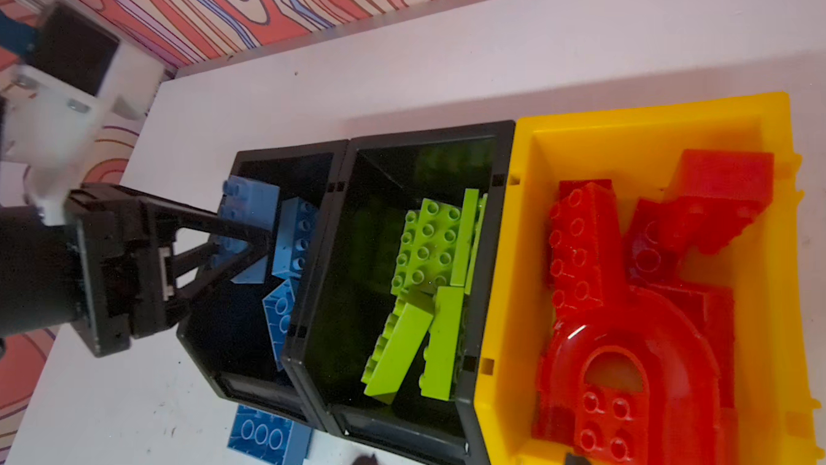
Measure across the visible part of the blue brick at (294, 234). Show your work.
Real size ≈ 6.6 cm
Edges: (288, 277), (300, 198)
Size in pixels = sqrt((300 - 288)^2 + (277 - 198)^2) = 80 px
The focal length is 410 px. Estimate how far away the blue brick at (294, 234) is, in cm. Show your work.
Depth = focal length * real size / size in pixels = 410 * 6.6 / 80 = 33.8 cm
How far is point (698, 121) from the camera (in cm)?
18.4
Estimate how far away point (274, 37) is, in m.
0.55
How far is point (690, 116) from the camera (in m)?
0.19
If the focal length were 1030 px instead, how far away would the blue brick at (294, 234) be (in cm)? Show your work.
Depth = focal length * real size / size in pixels = 1030 * 6.6 / 80 = 85.0 cm
